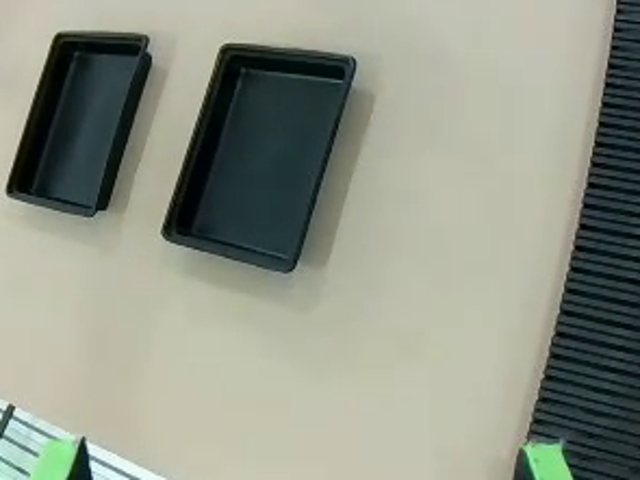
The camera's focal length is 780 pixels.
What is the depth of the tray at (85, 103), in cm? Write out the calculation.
True size: about 19.0 cm
Edges: (54, 206), (106, 33)
Size in the image = sqrt((106 - 54)^2 + (206 - 33)^2) = 181 px
Distance from the camera = focal length * true size / size in the image = 780 * 19.0 / 181 = 81.9 cm
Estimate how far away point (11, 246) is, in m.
0.813
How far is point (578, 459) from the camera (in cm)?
50.0
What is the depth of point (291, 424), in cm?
62.8
